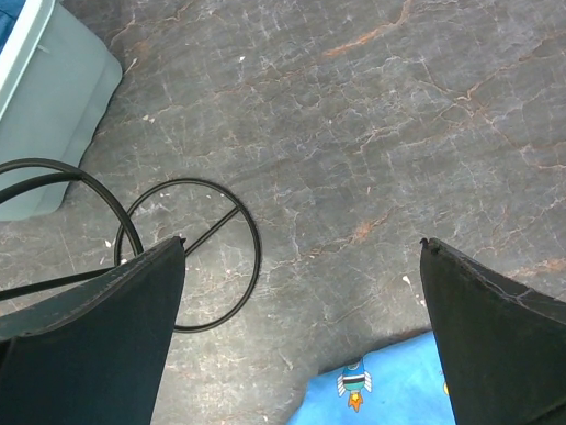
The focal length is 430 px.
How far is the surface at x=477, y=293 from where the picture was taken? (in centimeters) 9.9cm.
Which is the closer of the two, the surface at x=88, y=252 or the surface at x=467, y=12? The surface at x=467, y=12.
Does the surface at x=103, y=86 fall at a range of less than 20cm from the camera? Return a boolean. False
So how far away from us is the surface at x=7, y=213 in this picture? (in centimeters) 36.9cm.
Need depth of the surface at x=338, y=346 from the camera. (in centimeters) 38.2cm.
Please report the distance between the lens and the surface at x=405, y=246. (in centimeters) 37.6cm.
